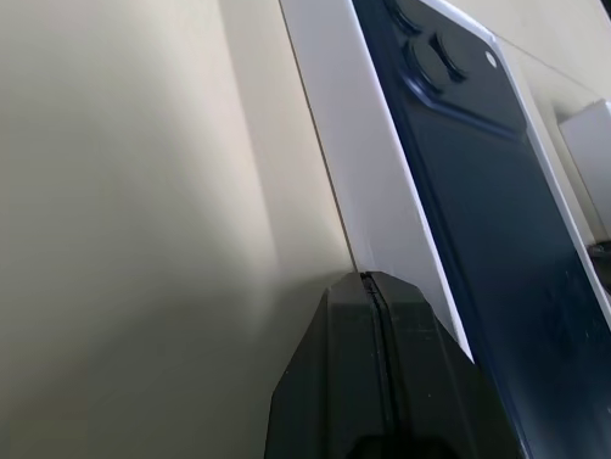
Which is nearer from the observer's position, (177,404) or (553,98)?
(177,404)

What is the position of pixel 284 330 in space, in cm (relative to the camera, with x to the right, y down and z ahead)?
(-0.4, 2.0, 9.4)

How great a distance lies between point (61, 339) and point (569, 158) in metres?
0.279

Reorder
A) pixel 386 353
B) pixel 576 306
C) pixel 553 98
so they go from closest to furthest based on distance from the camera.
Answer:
pixel 386 353, pixel 576 306, pixel 553 98

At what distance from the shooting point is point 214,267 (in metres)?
0.088

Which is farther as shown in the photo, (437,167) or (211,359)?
(437,167)

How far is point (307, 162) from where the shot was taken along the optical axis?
0.112 metres

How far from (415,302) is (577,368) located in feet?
0.224

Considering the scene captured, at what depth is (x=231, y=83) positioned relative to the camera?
0.355 feet

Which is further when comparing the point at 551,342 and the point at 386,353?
the point at 551,342

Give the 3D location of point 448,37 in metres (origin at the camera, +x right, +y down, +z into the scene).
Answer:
(0.042, -0.057, 0.143)

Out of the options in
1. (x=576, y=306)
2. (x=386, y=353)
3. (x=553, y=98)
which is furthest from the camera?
(x=553, y=98)

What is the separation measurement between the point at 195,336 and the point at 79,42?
2.21 inches

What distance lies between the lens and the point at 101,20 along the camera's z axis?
0.304 ft

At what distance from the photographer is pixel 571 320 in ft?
0.424

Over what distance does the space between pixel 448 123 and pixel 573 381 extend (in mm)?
72

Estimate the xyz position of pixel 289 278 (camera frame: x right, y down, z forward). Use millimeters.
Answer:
(-3, 10, 97)

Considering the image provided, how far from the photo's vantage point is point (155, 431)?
2.82 inches

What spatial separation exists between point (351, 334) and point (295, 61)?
0.265 feet

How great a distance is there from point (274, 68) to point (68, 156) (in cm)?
5.7

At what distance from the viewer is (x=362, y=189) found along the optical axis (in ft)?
0.351

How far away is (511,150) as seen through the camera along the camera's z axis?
14.9 cm

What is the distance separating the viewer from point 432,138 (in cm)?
11.5
